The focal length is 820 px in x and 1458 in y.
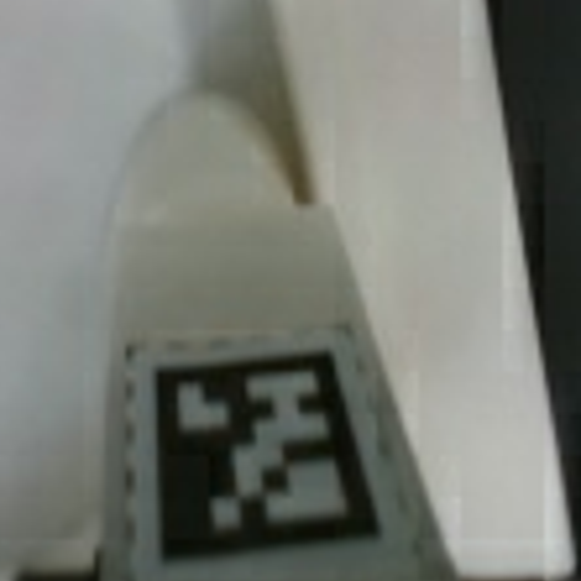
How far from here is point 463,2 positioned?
117mm

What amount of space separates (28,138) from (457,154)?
70 mm

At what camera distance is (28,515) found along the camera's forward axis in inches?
5.91

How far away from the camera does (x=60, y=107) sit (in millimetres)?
136

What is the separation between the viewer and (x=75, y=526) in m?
0.152

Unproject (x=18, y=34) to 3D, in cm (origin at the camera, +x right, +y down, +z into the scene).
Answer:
(-4.5, -2.4, 13.2)

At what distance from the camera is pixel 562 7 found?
15.0 cm

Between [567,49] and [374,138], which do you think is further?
[567,49]

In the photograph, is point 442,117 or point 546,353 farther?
point 546,353

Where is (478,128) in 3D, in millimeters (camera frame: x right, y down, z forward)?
(27, -13, 121)

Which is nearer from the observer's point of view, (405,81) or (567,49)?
(405,81)

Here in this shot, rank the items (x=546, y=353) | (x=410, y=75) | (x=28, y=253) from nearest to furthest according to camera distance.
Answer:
1. (x=410, y=75)
2. (x=28, y=253)
3. (x=546, y=353)

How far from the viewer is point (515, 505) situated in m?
0.137

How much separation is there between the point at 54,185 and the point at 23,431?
2.7cm

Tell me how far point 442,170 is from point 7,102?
71 millimetres

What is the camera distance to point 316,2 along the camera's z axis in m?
0.114

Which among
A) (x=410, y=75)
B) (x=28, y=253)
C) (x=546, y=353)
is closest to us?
(x=410, y=75)

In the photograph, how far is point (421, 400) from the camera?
0.426 feet

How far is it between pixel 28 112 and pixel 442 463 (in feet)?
0.245

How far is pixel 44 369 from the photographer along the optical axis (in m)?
0.145

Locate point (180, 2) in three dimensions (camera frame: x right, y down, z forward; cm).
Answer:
(-1.8, -2.7, 13.5)

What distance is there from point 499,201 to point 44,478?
0.084 m
